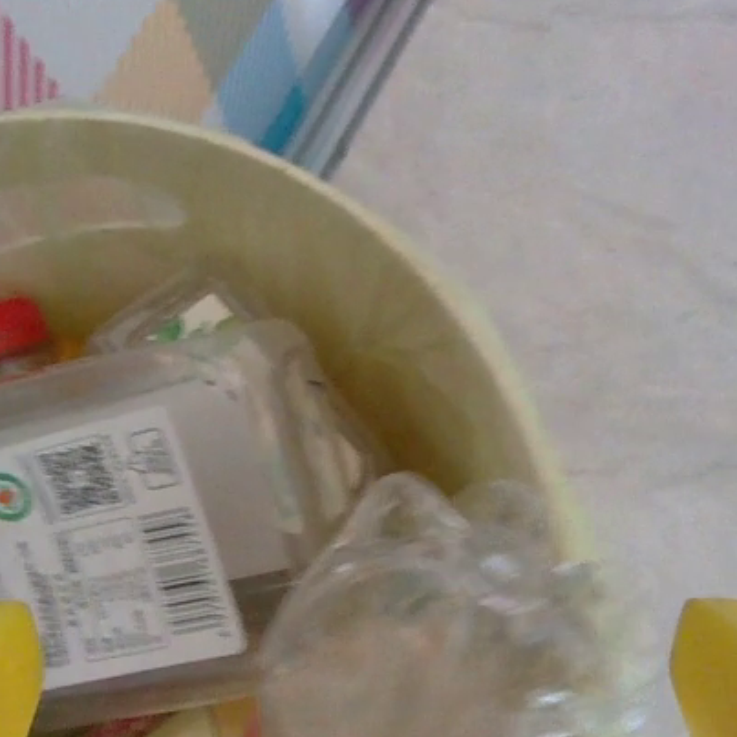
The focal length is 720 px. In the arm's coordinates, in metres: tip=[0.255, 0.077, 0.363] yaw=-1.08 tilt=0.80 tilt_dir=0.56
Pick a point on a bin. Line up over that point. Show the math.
Bin: at (395, 291)
Going straight down, the gripper lands at: (399, 624)
Offset right in the picture ~ 0.006 m
Offset up in the picture ~ 0.079 m
Picture right, in the arm's axes = (cos(yaw), sin(yaw)) = (cos(-1.08), sin(-1.08)) = (0.471, -0.882)
Picture up, in the arm's axes = (-sin(yaw), cos(yaw)) = (0.882, 0.471)
Move = offset right * picture right + offset up * picture up = 0.006 * (0.471, -0.882) + 0.079 * (0.882, 0.471) = (0.073, 0.032) m
Target = tip + move = (0.255, 0.077) + (0.073, 0.032) = (0.328, 0.109) m
Length of the move = sqrt(0.073**2 + 0.032**2) = 0.080 m
Lined up before moving (within 0.02 m)? 0.080 >= 0.02, so no
